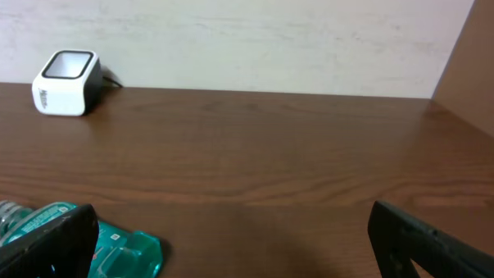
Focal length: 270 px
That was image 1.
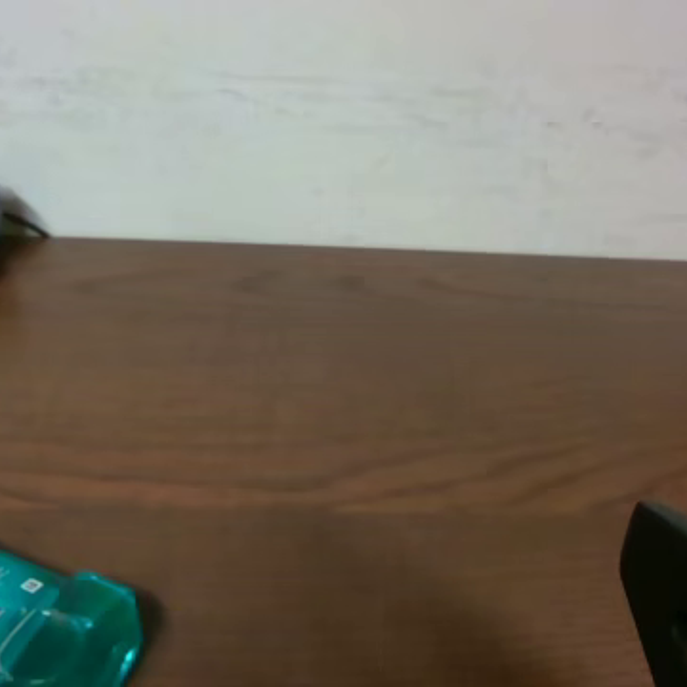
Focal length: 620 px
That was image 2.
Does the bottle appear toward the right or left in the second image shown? Left.
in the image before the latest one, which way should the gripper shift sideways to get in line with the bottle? Left.
